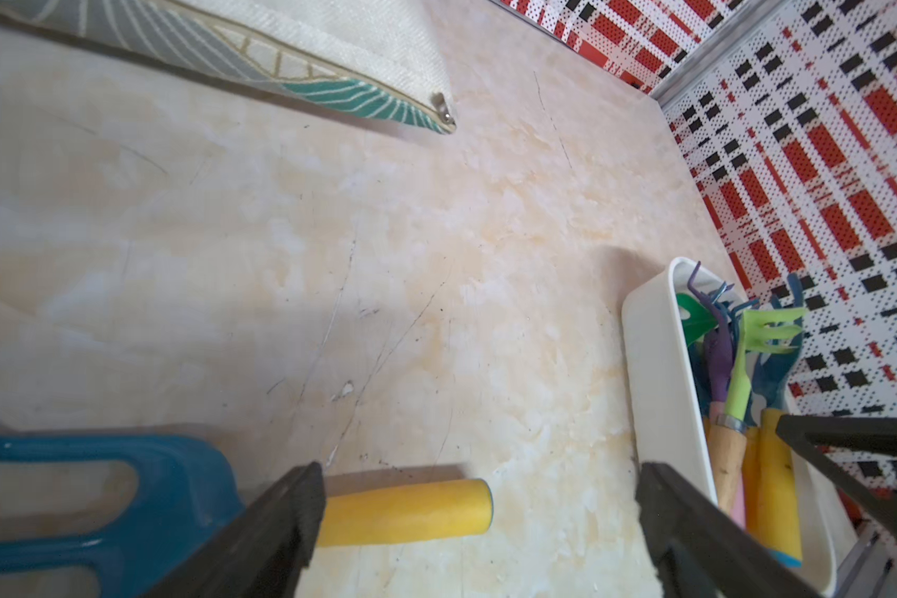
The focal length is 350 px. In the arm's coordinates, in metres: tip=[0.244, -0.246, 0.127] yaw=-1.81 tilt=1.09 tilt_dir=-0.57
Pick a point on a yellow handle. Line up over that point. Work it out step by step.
Yellow handle: pixel (405, 512)
Spot straight below the gripper: (365, 492)
Error right in the picture ~ 0.019 m
Error up in the picture ~ -0.008 m
Picture right, in the arm's axes = (cos(yaw), sin(yaw)) = (cos(-1.81), sin(-1.81)) = (-0.237, -0.972)
Picture up, in the arm's axes = (-sin(yaw), cos(yaw)) = (0.972, -0.237)
Move = error right * picture right + error up * picture up = 0.019 * (-0.237, -0.972) + (-0.008) * (0.972, -0.237) = (-0.012, -0.017) m
Goal = tip + move = (0.244, -0.246) + (-0.012, -0.017) = (0.232, -0.263) m
Length of the move = sqrt((-0.012)**2 + (-0.017)**2) = 0.021 m
Lined up already (within 0.02 m)? 0.021 >= 0.02, so no
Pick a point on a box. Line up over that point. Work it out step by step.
Box: pixel (657, 352)
Spot straight below the gripper: (365, 492)
Error right in the picture ~ 0.223 m
Error up in the picture ~ 0.098 m
Picture right, in the arm's axes = (cos(yaw), sin(yaw)) = (cos(-1.81), sin(-1.81)) = (-0.237, -0.972)
Picture up, in the arm's axes = (-sin(yaw), cos(yaw)) = (0.972, -0.237)
Move = error right * picture right + error up * picture up = 0.223 * (-0.237, -0.972) + 0.098 * (0.972, -0.237) = (0.042, -0.240) m
Goal = tip + move = (0.244, -0.246) + (0.042, -0.240) = (0.286, -0.486) m
Length of the move = sqrt(0.042**2 + (-0.240)**2) = 0.244 m
Lined up already (within 0.02 m)? 0.244 >= 0.02, so no
